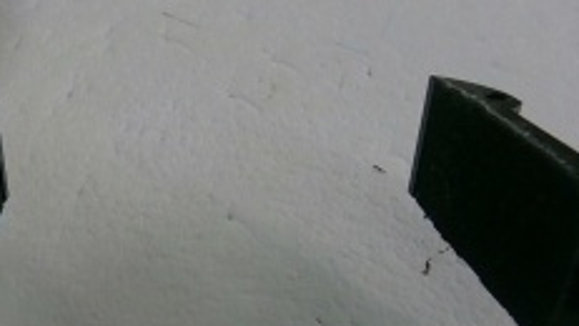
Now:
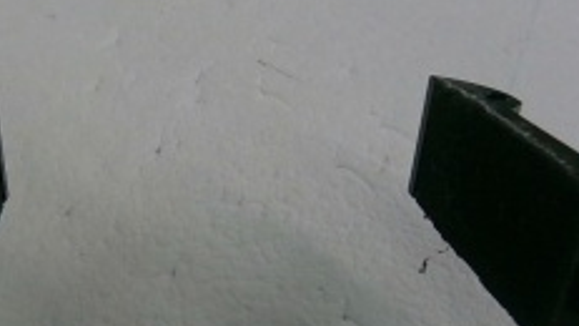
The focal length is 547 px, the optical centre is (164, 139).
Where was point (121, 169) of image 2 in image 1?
[39, 111]
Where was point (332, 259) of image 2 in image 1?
[222, 171]
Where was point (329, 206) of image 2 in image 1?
[222, 128]
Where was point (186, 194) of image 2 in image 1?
[96, 127]
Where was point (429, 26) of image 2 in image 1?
out of view
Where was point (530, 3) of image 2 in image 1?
out of view
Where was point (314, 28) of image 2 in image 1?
out of view
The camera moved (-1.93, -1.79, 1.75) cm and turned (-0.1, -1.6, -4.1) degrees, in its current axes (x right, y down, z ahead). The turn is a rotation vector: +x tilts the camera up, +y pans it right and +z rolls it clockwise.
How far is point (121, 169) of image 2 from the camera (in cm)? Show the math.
Match in image 1: (39, 111)
Lens distortion: small
With the camera's turn undone = (39, 111) rotated by (0.1, 1.6, 4.1) degrees = (57, 102)
Disparity in y = 102 - 169 = -67 px
Pixels from centre = 102 - 139 = -37 px
Depth = (focal length * move down - pixels from centre * move ahead) / disparity = (547 * (-1.79) - (-37) * 1.75) / (-67) = (-979.13 - (-64.75)) / (-67) = -914.38 / (-67) = 13.6 cm
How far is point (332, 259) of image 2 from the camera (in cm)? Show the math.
Match in image 1: (222, 171)
Lens distortion: small
With the camera's turn undone = (222, 171) rotated by (0.1, 1.6, 4.1) degrees = (235, 175)
Disparity in x = 235 - 332 = -97 px
Pixels from centre = 235 - 164 = 71 px
Depth = (focal length * move right - pixels from centre * move ahead) / disparity = (547 * (-1.93) - 71 * 1.75) / (-97) = (-1055.71 - 124.25) / (-97) = -1179.96 / (-97) = 12.2 cm
